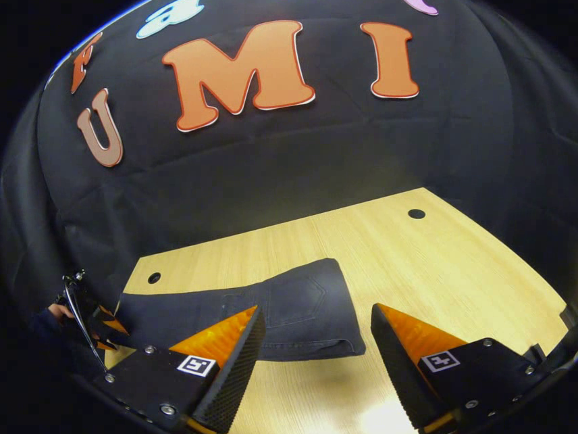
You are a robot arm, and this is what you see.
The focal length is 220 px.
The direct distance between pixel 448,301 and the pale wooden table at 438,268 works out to 9.4 centimeters.
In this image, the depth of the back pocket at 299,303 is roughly 35.5 centimeters.
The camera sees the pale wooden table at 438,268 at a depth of 36.5 centimeters.
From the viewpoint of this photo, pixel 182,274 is 55.6 centimeters away.
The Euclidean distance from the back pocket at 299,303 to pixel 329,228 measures 27.9 centimeters.
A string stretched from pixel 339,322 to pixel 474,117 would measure 79.7 centimeters.
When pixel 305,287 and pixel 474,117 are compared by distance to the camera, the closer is pixel 305,287.
